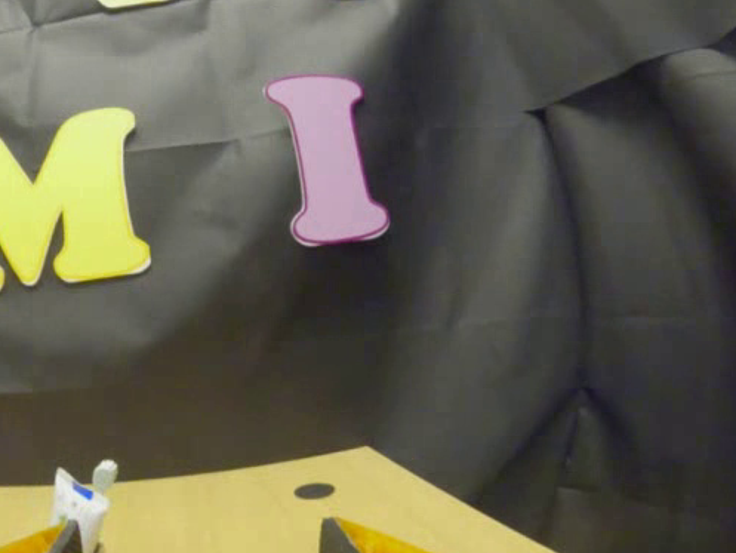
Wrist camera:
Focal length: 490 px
(1) The surface at (55, 401) and the surface at (450, 405): distance?
1. 60.7 cm 2. 41.2 cm
Solution: 1
(2) Depth of the surface at (449, 273) from the viewer?
1. 23.5 cm 2. 13.3 cm 3. 72.9 cm 4. 41.4 cm
Solution: 3
(3) I'm wondering how far the surface at (511, 83) is from the surface at (516, 372).
1. 55.6 cm 2. 91.8 cm 3. 33.7 cm 4. 151.5 cm
Solution: 1
(4) Could you check which is nearer to the camera, the surface at (511, 83) or the surface at (55, 401)?
1. the surface at (511, 83) 2. the surface at (55, 401)
Solution: 2
(5) How far is the surface at (365, 389) from the surface at (449, 273)?
1. 23.6 cm 2. 46.0 cm
Solution: 1
